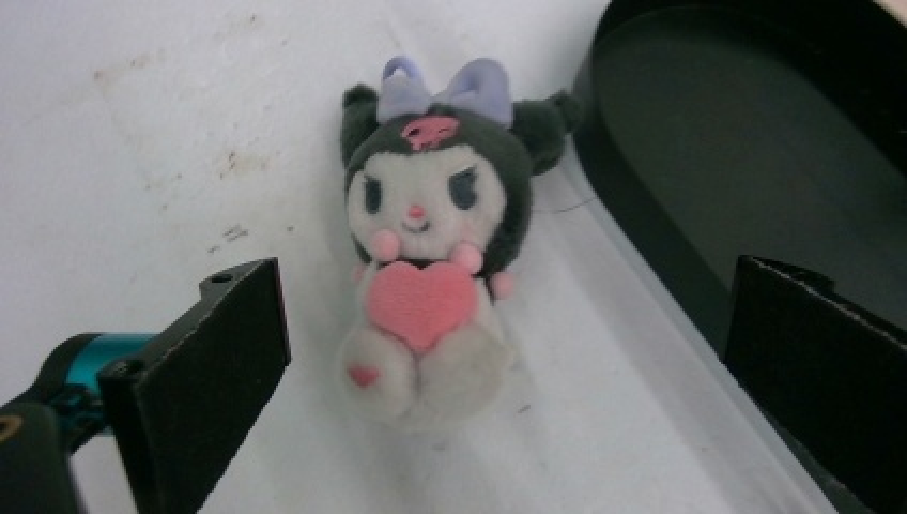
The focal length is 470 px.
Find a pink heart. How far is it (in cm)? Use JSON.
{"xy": [420, 300], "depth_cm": 12.3}
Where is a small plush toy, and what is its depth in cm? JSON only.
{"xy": [446, 153], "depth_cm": 13.7}
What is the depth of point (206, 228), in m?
0.180
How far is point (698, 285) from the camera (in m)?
0.168
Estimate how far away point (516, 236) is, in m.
0.145
